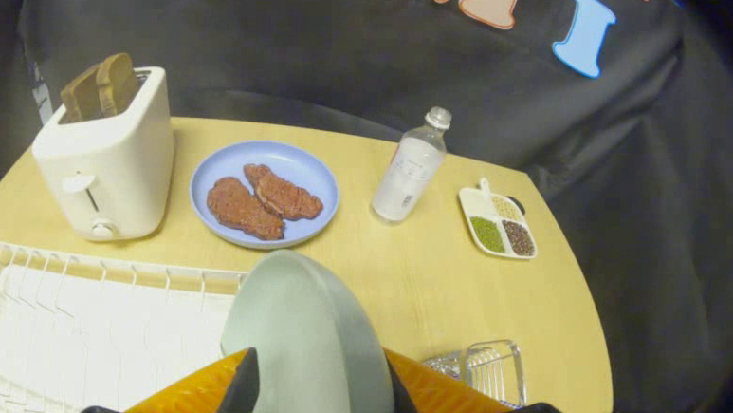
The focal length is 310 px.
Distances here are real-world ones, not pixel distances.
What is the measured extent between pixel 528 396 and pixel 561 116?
771mm

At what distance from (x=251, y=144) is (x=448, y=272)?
0.39 m

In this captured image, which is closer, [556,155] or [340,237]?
[340,237]

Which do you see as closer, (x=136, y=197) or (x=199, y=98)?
(x=136, y=197)

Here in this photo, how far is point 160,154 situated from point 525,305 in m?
0.62

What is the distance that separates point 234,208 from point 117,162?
0.593 ft

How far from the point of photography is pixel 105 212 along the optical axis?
0.25m

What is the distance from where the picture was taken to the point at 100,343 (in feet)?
0.64

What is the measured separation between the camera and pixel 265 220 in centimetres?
38.5

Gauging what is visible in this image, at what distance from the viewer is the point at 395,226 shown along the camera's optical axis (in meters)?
0.48

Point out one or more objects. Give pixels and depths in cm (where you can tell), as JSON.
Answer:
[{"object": "white wire dish rack", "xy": [80, 335]}, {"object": "wooden table", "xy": [430, 288], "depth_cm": 41.8}, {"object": "blue plate", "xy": [265, 193], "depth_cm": 42.1}, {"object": "white toaster", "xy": [108, 160], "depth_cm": 21.7}, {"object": "pale grey-green plate", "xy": [312, 383]}, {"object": "small wire basket", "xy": [488, 368]}]

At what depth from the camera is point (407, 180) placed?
417mm

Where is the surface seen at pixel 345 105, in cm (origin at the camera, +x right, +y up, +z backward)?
(-4.4, 28.5, -72.7)

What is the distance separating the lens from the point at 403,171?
0.41 metres

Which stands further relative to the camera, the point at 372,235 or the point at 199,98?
the point at 199,98

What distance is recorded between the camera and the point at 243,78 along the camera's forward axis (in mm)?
629

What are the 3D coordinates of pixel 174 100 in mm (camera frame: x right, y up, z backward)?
(-471, 327, -635)

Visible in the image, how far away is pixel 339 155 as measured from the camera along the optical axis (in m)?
0.58
